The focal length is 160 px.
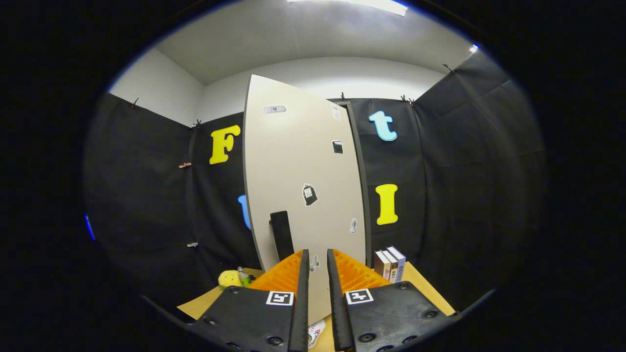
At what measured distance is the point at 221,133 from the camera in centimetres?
101.6

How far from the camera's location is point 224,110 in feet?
3.700

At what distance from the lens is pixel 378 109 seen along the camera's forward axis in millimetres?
1092

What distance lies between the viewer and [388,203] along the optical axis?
3.534 feet

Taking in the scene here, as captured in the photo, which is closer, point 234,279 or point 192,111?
point 234,279

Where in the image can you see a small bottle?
(242,276)

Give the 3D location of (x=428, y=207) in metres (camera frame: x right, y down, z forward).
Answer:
(0.859, 0.222, 1.004)

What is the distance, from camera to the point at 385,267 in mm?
549

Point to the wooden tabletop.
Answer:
(425, 283)

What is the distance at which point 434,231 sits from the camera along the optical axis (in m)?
0.906

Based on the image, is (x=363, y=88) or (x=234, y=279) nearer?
(x=234, y=279)

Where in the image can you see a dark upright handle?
(281,234)

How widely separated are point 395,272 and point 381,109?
126.5 cm

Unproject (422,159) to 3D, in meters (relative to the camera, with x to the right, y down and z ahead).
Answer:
(0.829, -0.204, 1.043)

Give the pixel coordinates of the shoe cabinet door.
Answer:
(301, 161)

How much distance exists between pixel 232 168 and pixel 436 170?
4.741ft

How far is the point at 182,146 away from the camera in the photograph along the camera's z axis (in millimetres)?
915

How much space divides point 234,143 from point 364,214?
1.009m

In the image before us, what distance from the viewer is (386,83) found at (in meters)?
1.114

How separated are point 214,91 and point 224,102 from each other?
351 mm
